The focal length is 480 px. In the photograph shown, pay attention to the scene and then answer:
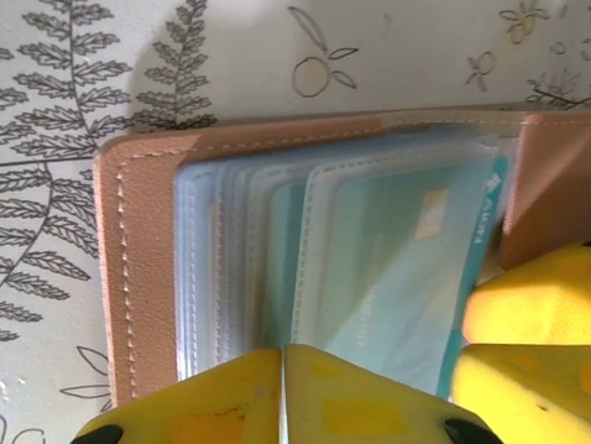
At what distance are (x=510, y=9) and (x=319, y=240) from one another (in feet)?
0.255

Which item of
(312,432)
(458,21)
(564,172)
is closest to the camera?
(312,432)

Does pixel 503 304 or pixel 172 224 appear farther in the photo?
pixel 503 304

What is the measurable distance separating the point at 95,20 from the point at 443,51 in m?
0.076

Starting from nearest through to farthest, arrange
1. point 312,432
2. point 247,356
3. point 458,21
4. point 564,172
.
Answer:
1. point 312,432
2. point 247,356
3. point 458,21
4. point 564,172

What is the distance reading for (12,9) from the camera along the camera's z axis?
0.063 metres

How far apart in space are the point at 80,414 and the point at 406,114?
0.092 m

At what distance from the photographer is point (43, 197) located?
75mm

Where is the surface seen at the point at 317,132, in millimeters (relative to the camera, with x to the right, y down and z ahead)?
(4, -17, 93)

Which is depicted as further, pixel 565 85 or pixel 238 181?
pixel 565 85

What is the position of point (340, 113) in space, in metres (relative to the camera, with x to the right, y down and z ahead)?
(0.009, -0.023, 0.101)

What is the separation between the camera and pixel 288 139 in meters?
0.090

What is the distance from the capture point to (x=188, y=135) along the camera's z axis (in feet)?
0.261

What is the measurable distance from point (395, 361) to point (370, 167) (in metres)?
0.053

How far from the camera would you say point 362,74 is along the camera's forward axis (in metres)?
0.100

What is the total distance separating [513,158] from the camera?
121 millimetres

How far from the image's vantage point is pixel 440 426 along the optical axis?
64 mm

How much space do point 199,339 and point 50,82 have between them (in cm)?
5.1

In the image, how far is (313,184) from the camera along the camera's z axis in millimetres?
86

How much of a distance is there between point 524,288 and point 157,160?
3.75 inches

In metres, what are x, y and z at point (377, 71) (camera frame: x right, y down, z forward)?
(0.017, -0.032, 0.102)

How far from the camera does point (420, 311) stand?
0.118 metres
